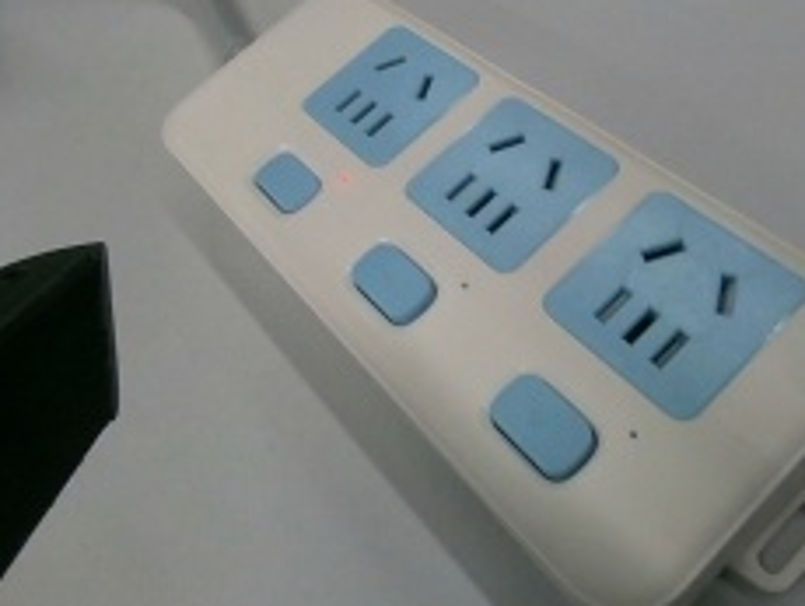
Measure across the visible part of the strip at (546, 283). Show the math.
Real span ~ 6.9 cm
Endpoints: (411, 417), (663, 169)
Span in the image = sqrt((663 - 411)**2 + (417 - 169)**2) = 354 px
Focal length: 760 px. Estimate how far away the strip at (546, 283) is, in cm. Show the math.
Distance = focal length * real span / span in the image = 760 * 6.9 / 354 = 14.8 cm
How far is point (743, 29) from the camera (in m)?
0.20
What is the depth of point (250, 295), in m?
0.20
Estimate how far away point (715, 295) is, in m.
0.13
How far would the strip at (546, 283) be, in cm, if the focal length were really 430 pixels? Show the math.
Distance = focal length * real span / span in the image = 430 * 6.9 / 354 = 8.4 cm
